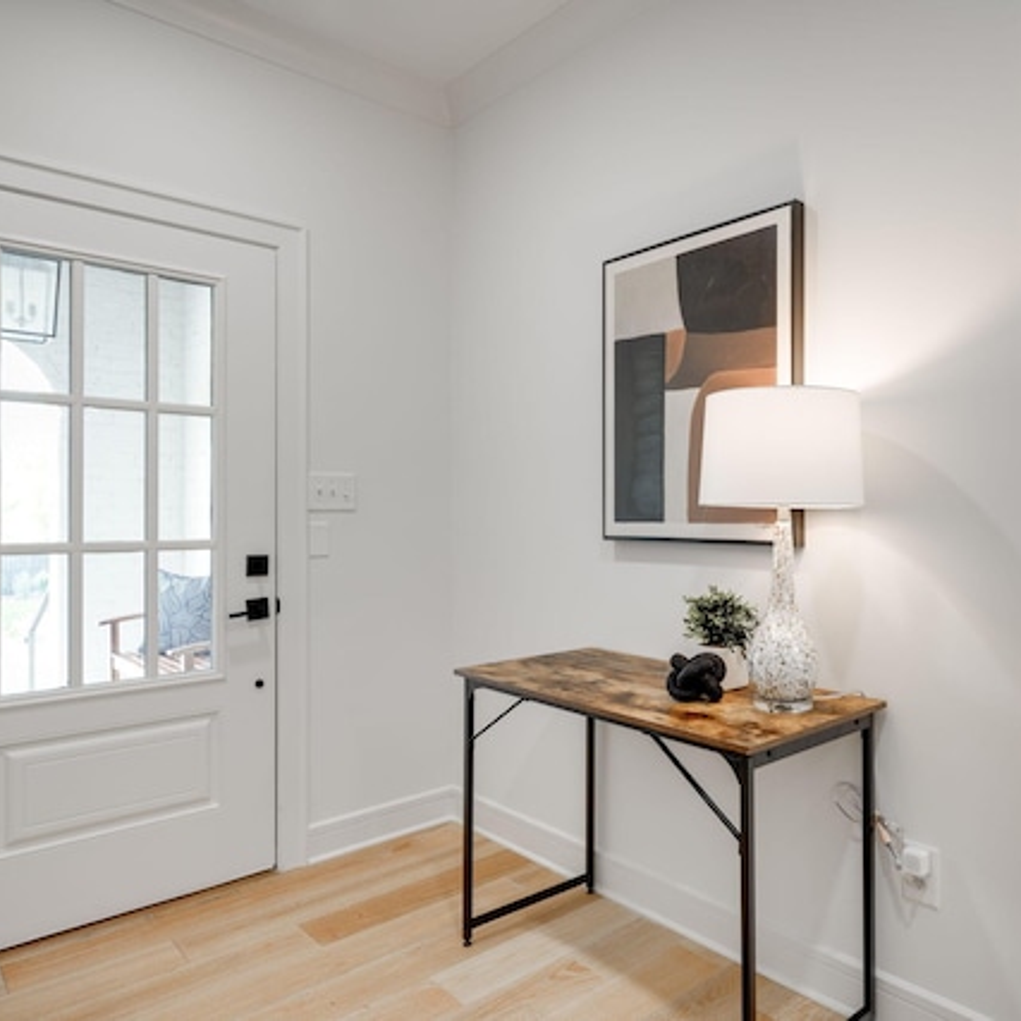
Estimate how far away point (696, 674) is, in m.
1.886
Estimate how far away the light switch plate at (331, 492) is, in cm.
284.2
